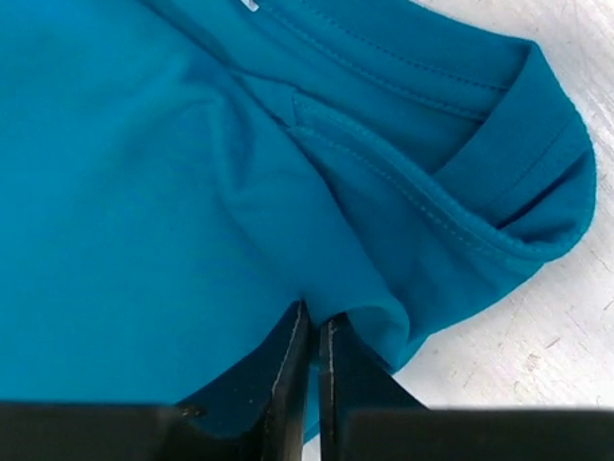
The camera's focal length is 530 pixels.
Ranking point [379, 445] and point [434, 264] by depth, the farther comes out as point [434, 264].
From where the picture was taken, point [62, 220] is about 6.9 inches away.
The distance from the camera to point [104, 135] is 6.3 inches.
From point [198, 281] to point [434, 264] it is 2.9 inches.
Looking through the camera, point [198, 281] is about 6.6 inches away.
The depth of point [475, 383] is 6.4 inches.
